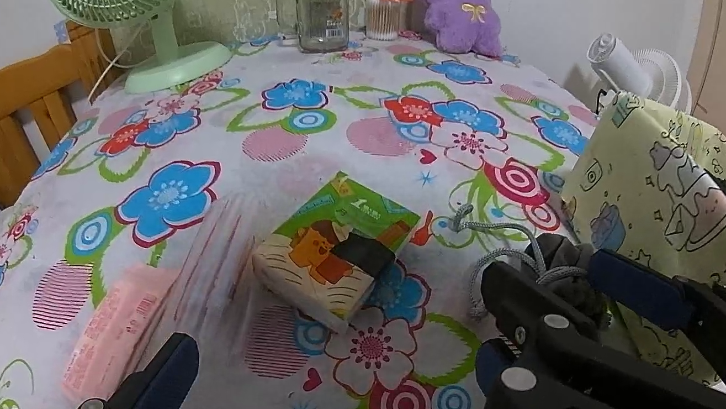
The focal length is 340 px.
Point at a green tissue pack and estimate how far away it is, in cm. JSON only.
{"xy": [334, 253], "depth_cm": 15.1}
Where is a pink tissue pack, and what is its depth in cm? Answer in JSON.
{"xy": [112, 335], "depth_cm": 14.0}
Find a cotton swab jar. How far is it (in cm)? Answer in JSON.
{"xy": [381, 16], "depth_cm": 45.2}
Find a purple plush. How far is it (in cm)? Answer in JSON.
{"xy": [459, 2], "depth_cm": 40.3}
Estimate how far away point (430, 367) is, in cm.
13.9
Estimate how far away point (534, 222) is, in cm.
19.7
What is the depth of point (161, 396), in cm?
7.9
